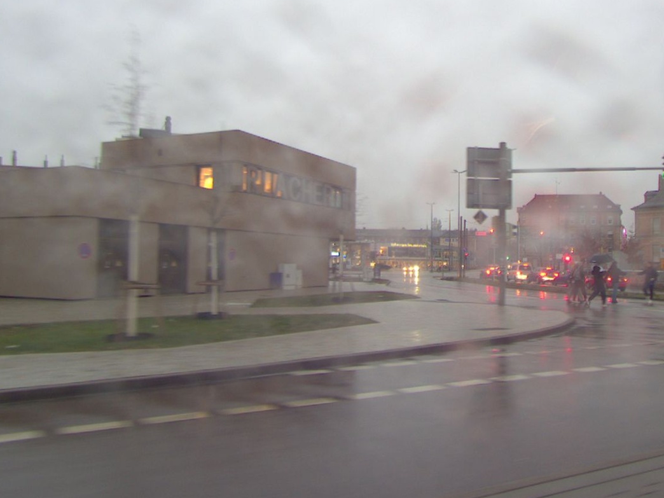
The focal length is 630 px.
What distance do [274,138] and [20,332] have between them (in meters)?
20.9

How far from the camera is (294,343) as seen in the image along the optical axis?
1074 cm

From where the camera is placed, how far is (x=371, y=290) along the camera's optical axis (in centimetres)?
2922

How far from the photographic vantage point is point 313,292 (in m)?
28.3

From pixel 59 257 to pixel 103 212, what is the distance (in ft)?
7.27

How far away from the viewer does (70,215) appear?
73.9ft

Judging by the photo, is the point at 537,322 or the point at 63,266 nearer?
the point at 537,322

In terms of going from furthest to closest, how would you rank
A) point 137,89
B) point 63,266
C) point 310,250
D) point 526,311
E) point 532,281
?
point 532,281
point 310,250
point 63,266
point 526,311
point 137,89

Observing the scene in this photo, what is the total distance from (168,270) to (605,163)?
744 inches

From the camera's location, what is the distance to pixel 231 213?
30.3 metres

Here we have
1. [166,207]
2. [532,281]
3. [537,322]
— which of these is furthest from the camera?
[532,281]

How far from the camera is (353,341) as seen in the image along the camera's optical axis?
1050 centimetres

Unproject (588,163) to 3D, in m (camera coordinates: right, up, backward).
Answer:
(10.59, 3.39, -25.15)

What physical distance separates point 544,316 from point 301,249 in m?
21.5

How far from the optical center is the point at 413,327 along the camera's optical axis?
13.4 metres

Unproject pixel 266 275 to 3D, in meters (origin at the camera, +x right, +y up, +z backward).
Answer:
(-3.37, -1.32, -32.83)

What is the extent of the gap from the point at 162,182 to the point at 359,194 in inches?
320

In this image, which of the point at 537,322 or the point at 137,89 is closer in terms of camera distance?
the point at 137,89

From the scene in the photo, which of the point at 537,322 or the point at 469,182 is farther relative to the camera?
the point at 469,182

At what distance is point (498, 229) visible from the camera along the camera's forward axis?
958 inches

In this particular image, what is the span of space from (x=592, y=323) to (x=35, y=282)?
67.2 ft

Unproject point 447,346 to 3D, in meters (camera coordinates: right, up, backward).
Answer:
(2.02, -1.63, -10.85)

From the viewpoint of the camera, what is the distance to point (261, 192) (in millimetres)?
32453
